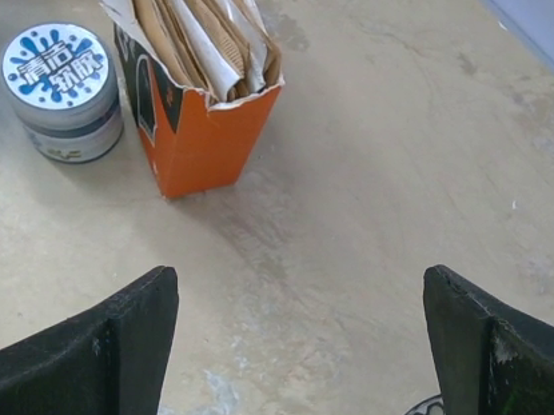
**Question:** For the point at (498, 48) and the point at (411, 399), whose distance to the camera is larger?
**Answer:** the point at (498, 48)

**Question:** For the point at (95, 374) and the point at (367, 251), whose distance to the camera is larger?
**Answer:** the point at (367, 251)

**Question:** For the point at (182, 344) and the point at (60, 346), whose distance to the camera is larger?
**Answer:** the point at (182, 344)

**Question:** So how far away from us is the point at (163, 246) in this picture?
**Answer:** 14.3 in

